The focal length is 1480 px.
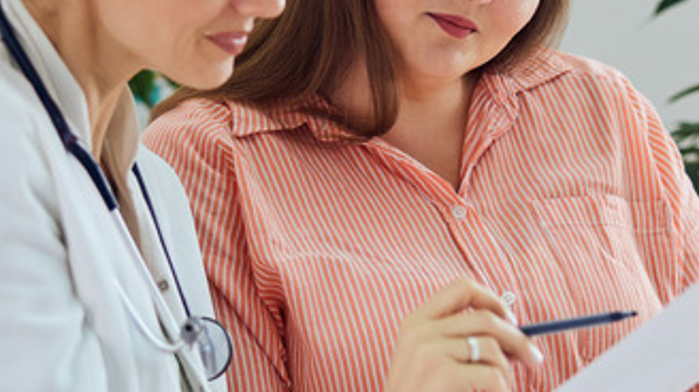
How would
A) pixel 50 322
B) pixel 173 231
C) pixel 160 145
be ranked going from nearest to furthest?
1. pixel 50 322
2. pixel 173 231
3. pixel 160 145

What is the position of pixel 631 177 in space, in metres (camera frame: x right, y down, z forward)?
(0.33, -0.02, 1.77)

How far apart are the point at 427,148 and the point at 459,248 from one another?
161 millimetres

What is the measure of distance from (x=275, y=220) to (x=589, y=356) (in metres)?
0.37

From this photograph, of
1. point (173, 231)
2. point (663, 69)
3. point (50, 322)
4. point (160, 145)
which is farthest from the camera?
point (663, 69)

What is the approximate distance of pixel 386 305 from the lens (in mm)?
1541

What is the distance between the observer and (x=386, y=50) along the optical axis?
168 centimetres

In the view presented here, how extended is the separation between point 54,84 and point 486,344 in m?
0.37

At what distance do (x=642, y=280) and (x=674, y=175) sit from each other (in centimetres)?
17

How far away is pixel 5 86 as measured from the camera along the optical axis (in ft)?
3.38

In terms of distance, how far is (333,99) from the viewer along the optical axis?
1.71 meters

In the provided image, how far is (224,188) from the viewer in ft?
5.21

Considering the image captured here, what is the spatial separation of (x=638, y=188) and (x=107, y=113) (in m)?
0.78

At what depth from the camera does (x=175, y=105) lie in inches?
68.8

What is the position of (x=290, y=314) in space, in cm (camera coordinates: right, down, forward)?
(-6, 12, 153)

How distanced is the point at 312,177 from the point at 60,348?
690 millimetres

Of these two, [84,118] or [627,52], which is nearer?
[84,118]

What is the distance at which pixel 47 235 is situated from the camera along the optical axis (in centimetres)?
100

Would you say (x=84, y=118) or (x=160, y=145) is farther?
(x=160, y=145)

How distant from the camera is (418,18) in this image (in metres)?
1.65

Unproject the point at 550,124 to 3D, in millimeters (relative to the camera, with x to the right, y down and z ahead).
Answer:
(240, -85, 1772)

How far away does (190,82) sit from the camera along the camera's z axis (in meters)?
1.14

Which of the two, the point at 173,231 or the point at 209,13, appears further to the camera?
the point at 173,231
